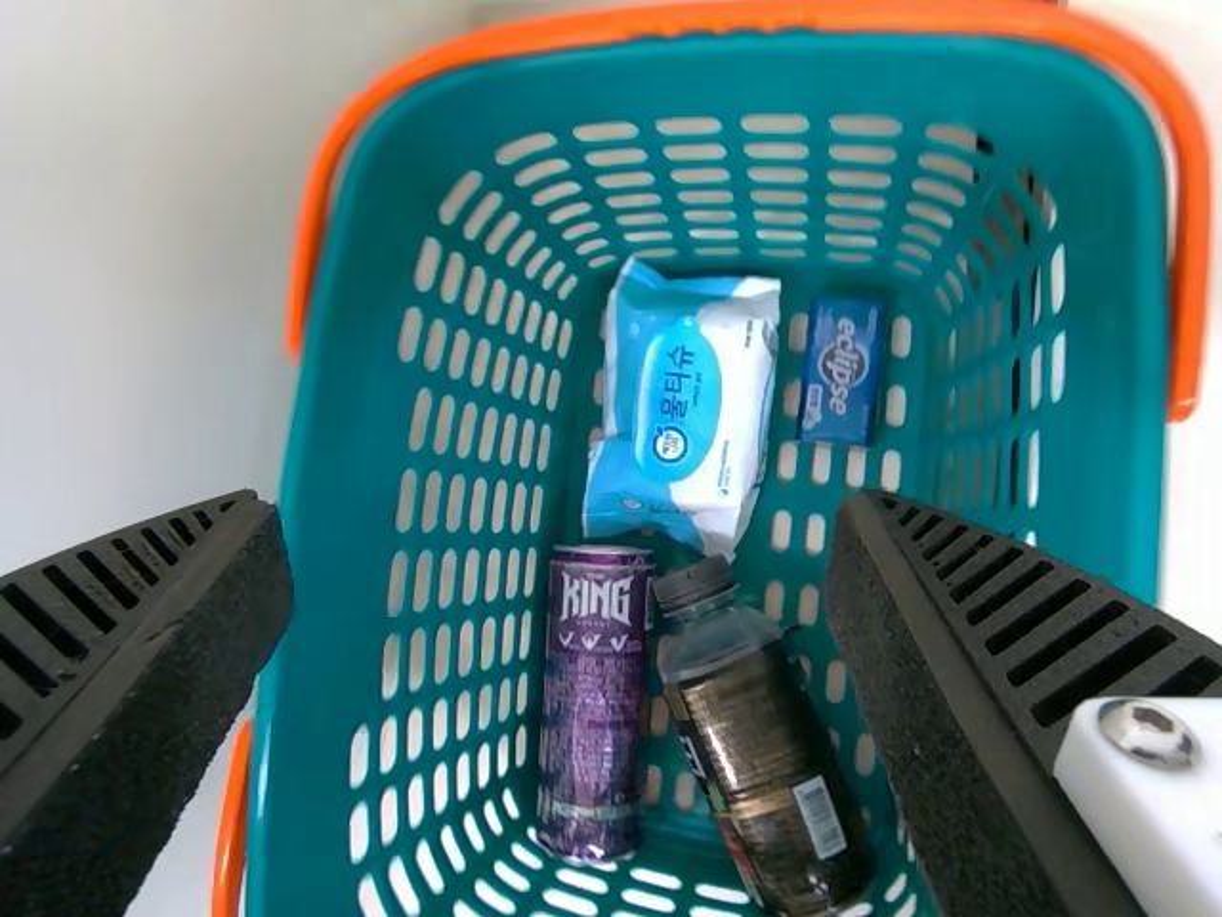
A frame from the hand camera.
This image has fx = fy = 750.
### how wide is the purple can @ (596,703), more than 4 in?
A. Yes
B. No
B

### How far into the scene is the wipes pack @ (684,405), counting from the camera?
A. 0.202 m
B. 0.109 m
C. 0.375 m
C

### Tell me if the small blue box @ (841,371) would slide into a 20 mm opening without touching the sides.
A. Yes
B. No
B

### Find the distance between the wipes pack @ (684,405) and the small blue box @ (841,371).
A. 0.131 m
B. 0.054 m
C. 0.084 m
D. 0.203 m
C

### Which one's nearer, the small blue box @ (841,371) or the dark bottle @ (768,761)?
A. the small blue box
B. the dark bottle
B

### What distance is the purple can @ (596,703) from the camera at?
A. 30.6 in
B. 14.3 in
B

